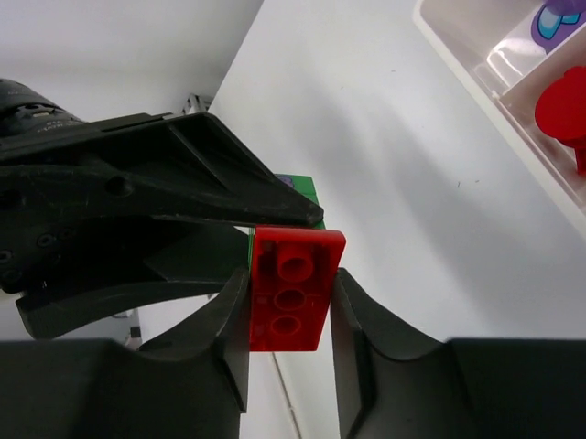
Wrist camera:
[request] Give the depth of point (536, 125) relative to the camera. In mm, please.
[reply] 230 mm.
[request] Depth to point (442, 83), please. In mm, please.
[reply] 335 mm.
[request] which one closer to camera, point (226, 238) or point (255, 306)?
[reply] Point (255, 306).
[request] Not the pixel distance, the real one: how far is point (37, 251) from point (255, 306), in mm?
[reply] 93 mm.
